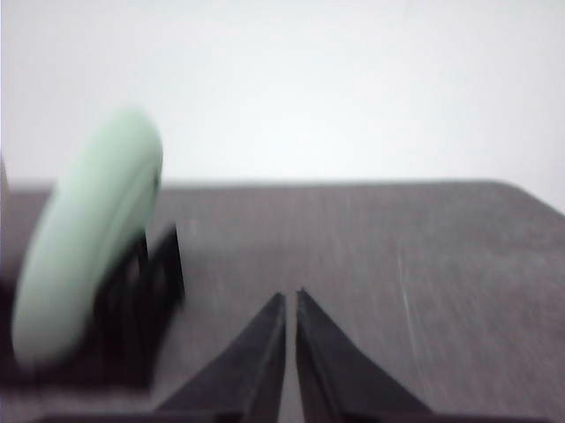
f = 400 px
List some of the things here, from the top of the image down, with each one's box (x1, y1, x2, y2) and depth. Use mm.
1. pale green cylindrical object: [11, 111, 162, 369]; 244 mm
2. black plastic holder: [0, 226, 185, 389]; 277 mm

